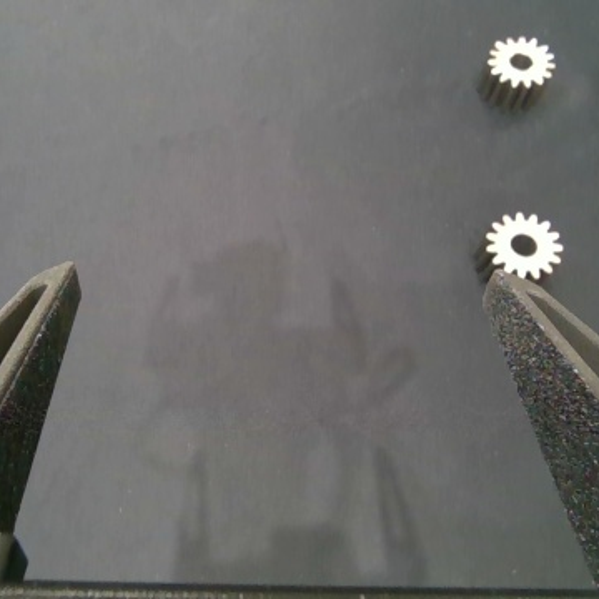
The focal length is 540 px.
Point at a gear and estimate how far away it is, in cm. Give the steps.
Pixel: (516, 74)
Edge pixels: (505, 106), (530, 39)
Size in pixels = sqrt((530 - 505)^2 + (106 - 39)^2) = 72 px
True size ≈ 4.6 cm
Depth = focal length * true size / size in pixels = 540 * 4.6 / 72 = 34.5 cm
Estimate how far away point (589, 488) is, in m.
0.087
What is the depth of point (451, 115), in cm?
37.4
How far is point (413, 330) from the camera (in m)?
0.325
